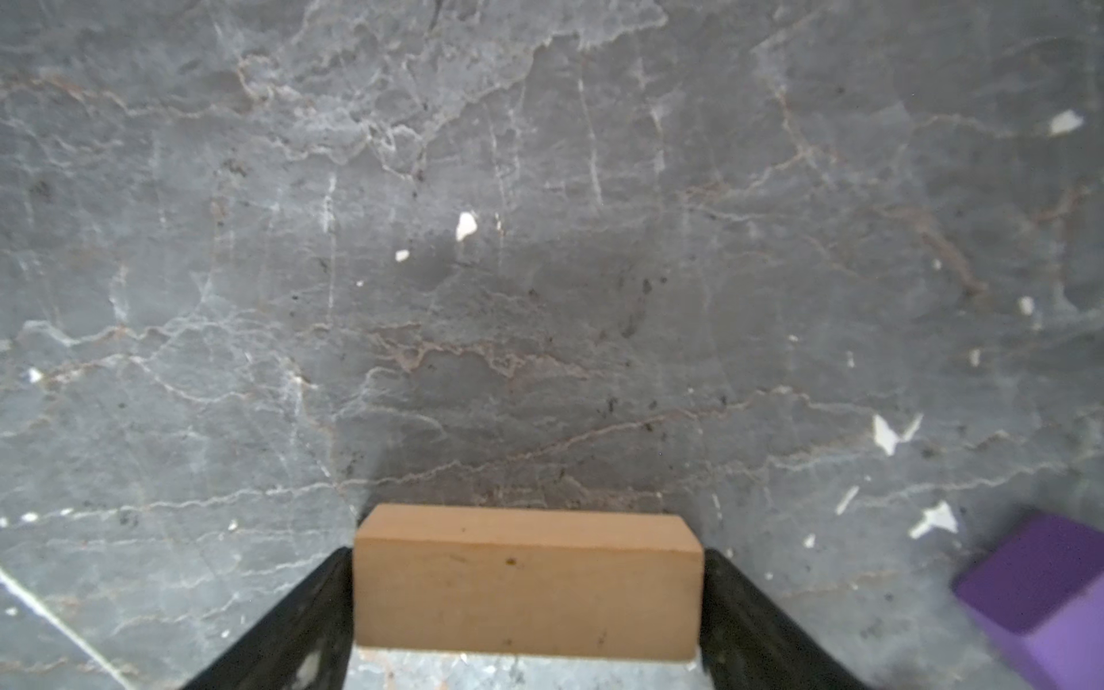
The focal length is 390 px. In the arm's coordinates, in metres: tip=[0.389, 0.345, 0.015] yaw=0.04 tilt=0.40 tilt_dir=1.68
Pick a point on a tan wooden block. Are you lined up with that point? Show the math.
Tan wooden block: pixel (524, 585)
Spot straight below the gripper: (524, 566)
Error right in the picture: about 0.000 m
Error up in the picture: about 0.004 m
Picture right, in the arm's axes = (cos(yaw), sin(yaw)) = (cos(0.04), sin(0.04)) = (0.999, 0.040)
Picture up, in the arm's axes = (-sin(yaw), cos(yaw)) = (-0.040, 0.999)
Move = error right * picture right + error up * picture up = 0.000 * (0.999, 0.040) + 0.004 * (-0.040, 0.999) = (0.000, 0.004) m
Target = tip + move = (0.389, 0.345) + (0.000, 0.004) = (0.389, 0.349) m
Distance to move = sqrt(0.000^2 + 0.004^2) = 0.004 m
Lined up (within 0.02 m)? 0.004 < 0.02, so yes
